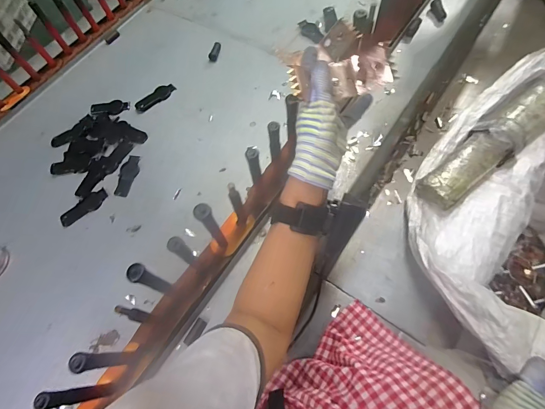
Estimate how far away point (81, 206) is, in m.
0.623
